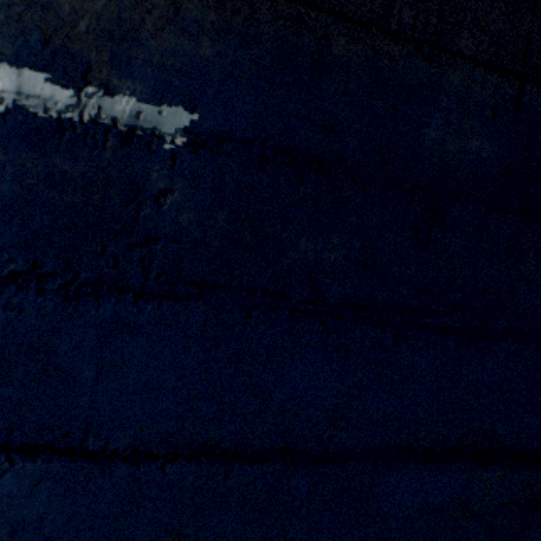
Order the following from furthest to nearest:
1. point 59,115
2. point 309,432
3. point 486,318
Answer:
1. point 486,318
2. point 309,432
3. point 59,115

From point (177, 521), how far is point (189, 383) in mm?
290

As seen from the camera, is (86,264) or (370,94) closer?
(86,264)

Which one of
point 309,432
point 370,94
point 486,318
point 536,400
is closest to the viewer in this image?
point 370,94

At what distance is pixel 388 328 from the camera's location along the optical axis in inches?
52.1

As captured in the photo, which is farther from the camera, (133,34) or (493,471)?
(493,471)

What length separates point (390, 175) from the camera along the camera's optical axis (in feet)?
4.11

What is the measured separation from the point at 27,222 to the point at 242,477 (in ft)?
2.33

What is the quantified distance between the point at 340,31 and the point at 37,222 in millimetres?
757

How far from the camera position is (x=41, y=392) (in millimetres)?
1043

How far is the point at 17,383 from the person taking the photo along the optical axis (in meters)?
1.02

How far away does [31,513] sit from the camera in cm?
108

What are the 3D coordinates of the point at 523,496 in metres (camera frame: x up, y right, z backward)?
(-0.58, 0.66, -1.57)

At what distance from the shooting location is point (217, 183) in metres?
1.10

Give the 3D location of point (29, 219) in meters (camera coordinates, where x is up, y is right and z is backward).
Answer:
(0.10, -0.45, -0.97)

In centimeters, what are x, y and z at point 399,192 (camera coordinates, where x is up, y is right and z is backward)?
(19, 30, -127)

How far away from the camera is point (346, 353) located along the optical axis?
4.23ft

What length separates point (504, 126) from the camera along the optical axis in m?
1.36

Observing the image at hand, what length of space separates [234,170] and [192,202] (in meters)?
0.11

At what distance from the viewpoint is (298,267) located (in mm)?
1205

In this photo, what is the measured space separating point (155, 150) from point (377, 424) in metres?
0.82

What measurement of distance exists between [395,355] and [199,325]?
1.62 feet

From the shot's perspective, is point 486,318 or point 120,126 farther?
point 486,318
